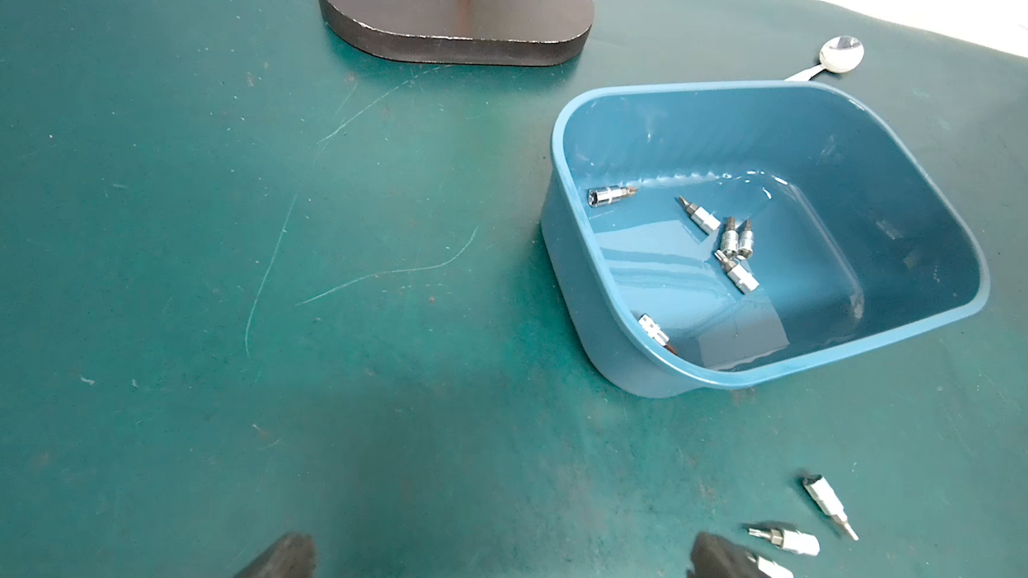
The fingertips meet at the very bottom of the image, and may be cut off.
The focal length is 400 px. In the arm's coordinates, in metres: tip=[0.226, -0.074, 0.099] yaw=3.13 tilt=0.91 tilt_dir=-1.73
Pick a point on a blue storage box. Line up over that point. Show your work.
Blue storage box: at (868, 266)
Where the gripper would land: (465, 547)
Error right in the picture ≈ 0.265 m
Error up in the picture ≈ 0.158 m
Picture right, in the arm's axes = (cos(yaw), sin(yaw)) = (cos(3.13), sin(3.13)) = (-1.000, 0.012)
Picture up, in the arm's axes = (-sin(yaw), cos(yaw)) = (-0.012, -1.000)
Move = error right * picture right + error up * picture up = 0.265 * (-1.000, 0.012) + 0.158 * (-0.012, -1.000) = (-0.267, -0.155) m
Target = tip + move = (0.226, -0.074) + (-0.267, -0.155) = (-0.041, -0.229) m
Length of the move = sqrt((-0.267)^2 + (-0.155)^2) = 0.309 m
Lined up before the move (within 0.02 m)? 0.309 >= 0.02, so no
